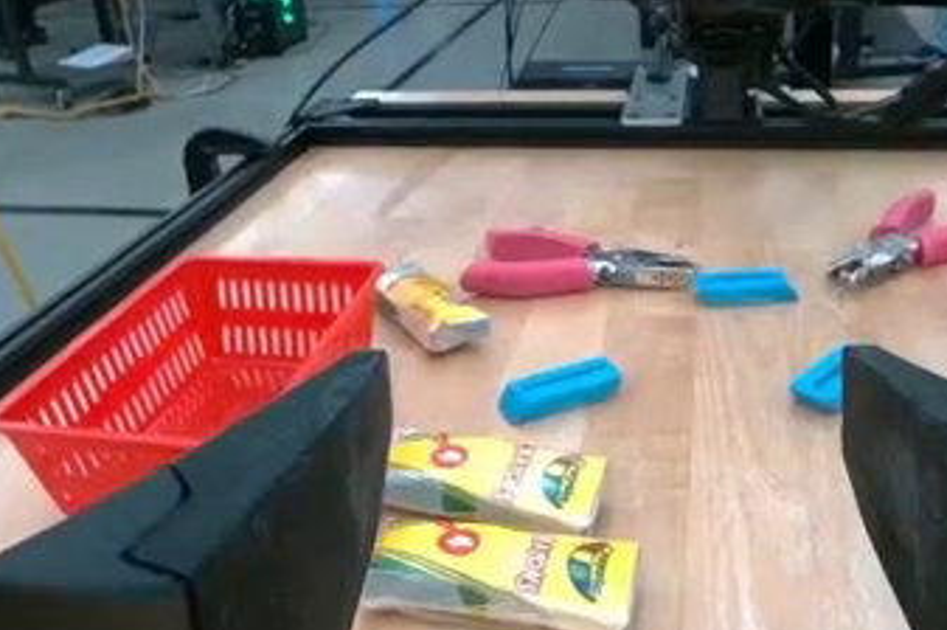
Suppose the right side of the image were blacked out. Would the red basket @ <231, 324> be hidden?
no
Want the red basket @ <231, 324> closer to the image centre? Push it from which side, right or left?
left
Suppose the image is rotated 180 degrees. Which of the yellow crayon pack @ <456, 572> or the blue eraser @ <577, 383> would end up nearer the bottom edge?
the blue eraser
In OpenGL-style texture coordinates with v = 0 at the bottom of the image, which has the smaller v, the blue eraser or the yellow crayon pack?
the yellow crayon pack
